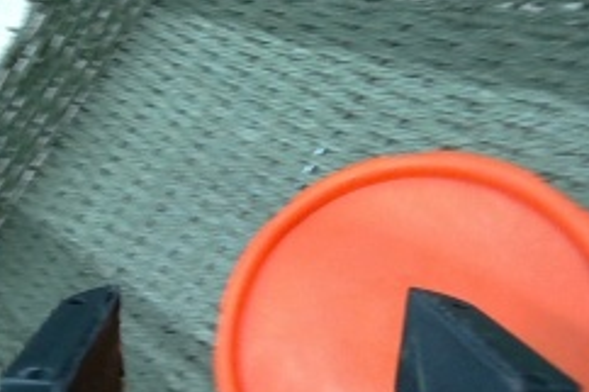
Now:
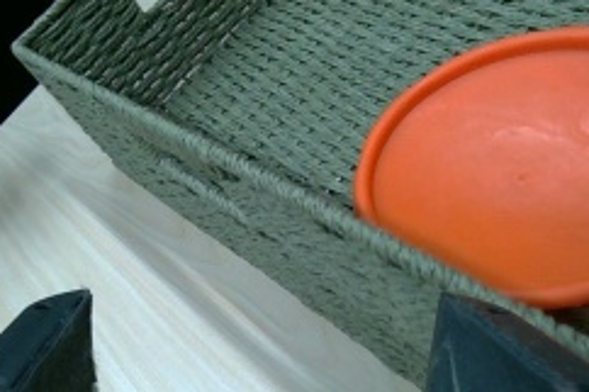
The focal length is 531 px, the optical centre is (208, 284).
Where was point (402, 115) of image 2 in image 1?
[265, 262]
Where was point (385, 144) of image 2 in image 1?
[249, 303]
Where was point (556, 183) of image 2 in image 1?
hidden
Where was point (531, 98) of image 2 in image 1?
[407, 247]
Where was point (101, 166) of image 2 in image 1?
out of view
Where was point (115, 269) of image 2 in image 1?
out of view
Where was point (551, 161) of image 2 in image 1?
hidden
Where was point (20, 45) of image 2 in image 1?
out of view
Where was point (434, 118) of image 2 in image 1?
[300, 266]
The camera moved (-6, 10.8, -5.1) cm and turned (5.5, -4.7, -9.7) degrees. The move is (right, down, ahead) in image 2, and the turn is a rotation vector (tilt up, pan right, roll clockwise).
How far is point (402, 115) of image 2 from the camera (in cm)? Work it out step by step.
Same point in image 1: (265, 262)
Lens distortion: small
With the camera's turn undone = (265, 262) rotated by (-5.5, 4.7, 9.7) degrees = (308, 327)
Disparity in y = 327 - 115 = 212 px
Pixels from centre = 327 - 284 = 43 px
Depth = (focal length · move down - pixels from centre · move ahead) / disparity = (531 · 10.8 - 43 · (-5.1)) / 212 = (5734.8 - (-219.3)) / 212 = 5954.1 / 212 = 28.1 cm
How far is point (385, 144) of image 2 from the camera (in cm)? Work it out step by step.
Same point in image 1: (249, 303)
Lens distortion: small
With the camera's turn undone = (249, 303) rotated by (-5.5, 4.7, 9.7) degrees = (285, 365)
Disparity in y = 365 - 144 = 221 px
Pixels from centre = 365 - 284 = 81 px
Depth = (focal length · move down - pixels from centre · move ahead) / disparity = (531 · 10.8 - 81 · (-5.1)) / 221 = (5734.8 - (-413.1)) / 221 = 6147.9 / 221 = 27.8 cm
